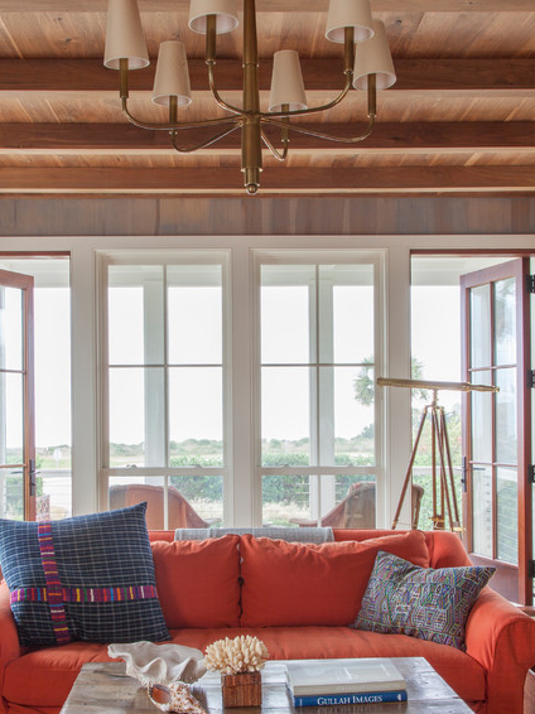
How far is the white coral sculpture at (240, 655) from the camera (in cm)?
209.2
